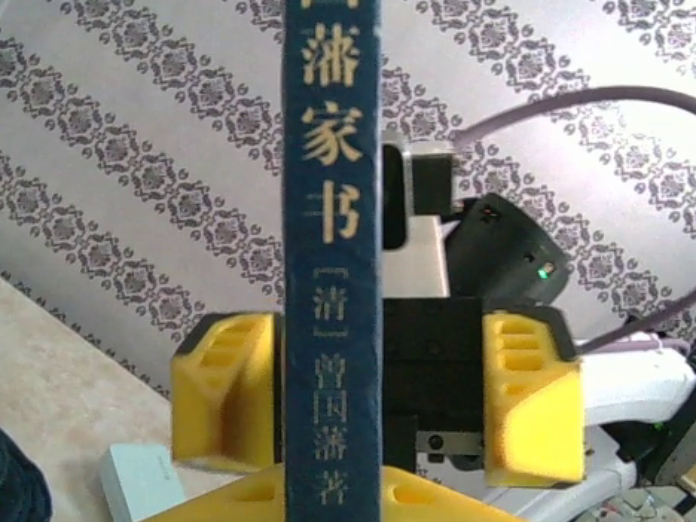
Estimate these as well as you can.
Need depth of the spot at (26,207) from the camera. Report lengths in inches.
30.5 in
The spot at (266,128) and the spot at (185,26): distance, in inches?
6.4 in
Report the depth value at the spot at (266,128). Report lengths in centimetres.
74.7 cm
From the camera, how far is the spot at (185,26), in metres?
0.732 m
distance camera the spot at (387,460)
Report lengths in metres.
0.216 m
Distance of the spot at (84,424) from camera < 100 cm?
yes
